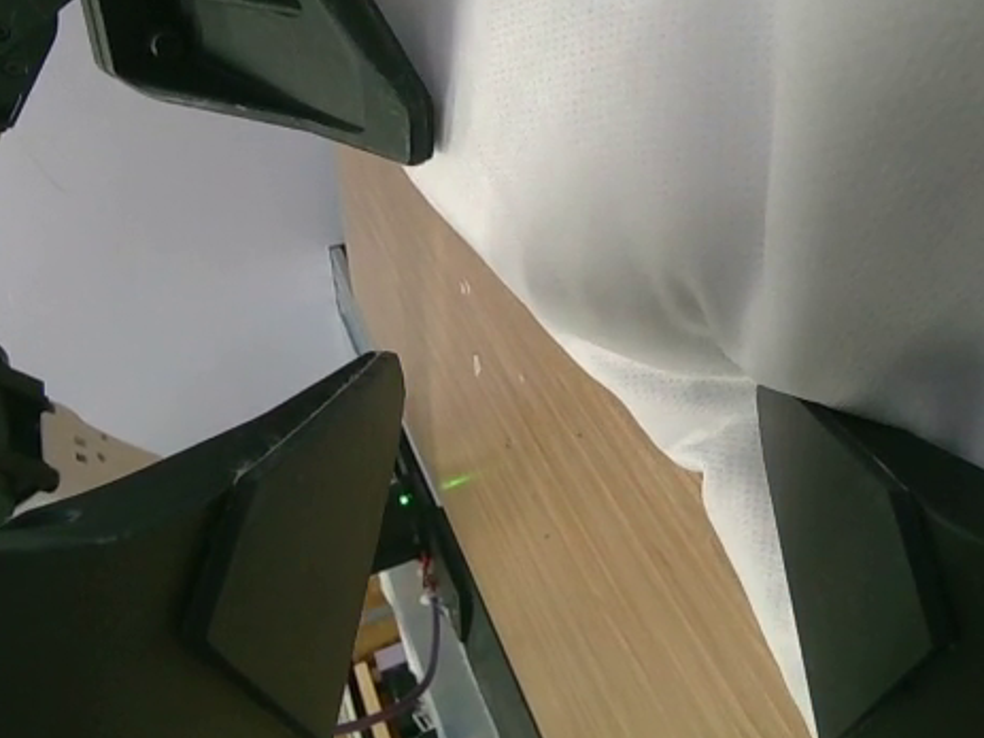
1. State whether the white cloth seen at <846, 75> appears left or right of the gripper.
right
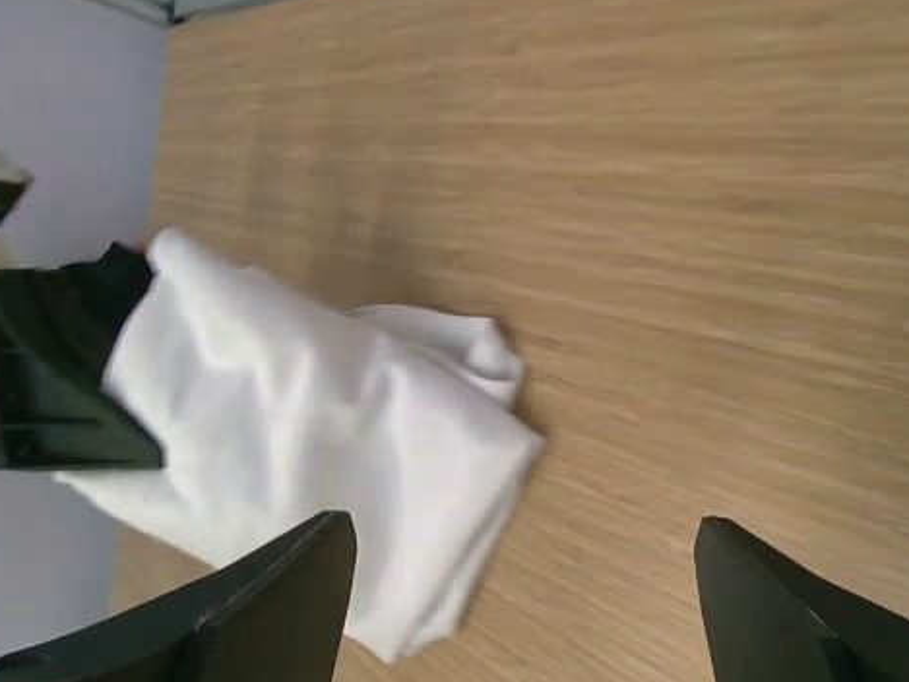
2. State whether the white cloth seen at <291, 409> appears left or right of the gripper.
left
